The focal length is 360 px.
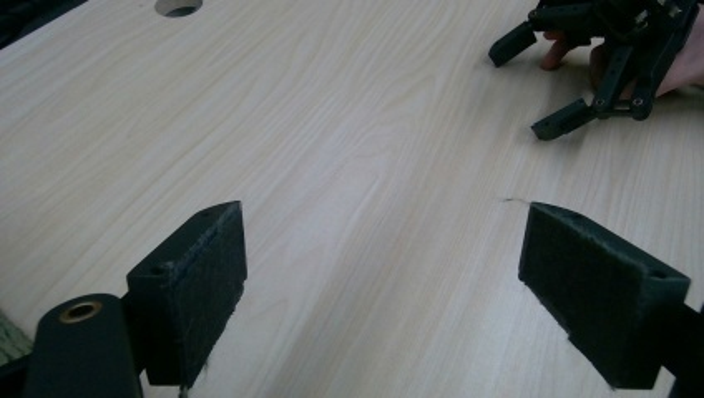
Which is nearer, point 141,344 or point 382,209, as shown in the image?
point 141,344

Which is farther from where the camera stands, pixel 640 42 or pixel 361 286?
pixel 640 42

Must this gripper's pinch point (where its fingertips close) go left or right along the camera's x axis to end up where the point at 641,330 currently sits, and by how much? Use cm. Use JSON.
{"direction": "right", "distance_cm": 4.3}

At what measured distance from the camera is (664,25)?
0.805 feet

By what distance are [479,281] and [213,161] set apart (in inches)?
8.31

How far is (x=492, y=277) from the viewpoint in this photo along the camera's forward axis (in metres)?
0.24

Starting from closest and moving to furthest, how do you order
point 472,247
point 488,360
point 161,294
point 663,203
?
point 161,294 < point 488,360 < point 472,247 < point 663,203

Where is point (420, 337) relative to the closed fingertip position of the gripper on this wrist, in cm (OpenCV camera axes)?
(3.2, 7.6, 10.3)

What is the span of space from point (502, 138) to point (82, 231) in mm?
323

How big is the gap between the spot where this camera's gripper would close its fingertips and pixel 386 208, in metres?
0.15

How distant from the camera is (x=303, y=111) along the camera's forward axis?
30.7 centimetres

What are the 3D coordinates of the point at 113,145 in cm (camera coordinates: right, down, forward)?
(-18.8, -4.3, 28.2)

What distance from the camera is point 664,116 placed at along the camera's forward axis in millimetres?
320

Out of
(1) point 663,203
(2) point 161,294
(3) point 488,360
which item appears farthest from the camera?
(1) point 663,203

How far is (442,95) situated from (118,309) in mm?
311

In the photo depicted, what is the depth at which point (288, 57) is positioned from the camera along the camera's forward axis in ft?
1.13

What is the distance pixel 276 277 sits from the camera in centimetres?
23.2

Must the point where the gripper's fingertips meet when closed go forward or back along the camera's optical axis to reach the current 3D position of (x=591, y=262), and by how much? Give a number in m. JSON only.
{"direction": "back", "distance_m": 0.040}

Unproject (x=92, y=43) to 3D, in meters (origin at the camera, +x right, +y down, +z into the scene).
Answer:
(-0.251, -0.151, 0.345)

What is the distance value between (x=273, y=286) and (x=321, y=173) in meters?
0.09

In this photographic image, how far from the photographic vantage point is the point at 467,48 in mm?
360

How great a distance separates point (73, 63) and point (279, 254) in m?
0.28

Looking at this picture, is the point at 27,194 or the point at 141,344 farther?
the point at 27,194

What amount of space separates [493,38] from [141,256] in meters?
0.37

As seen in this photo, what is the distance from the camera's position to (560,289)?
8.2cm

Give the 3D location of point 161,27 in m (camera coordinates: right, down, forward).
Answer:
(-0.193, -0.174, 0.362)

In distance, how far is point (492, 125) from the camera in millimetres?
307
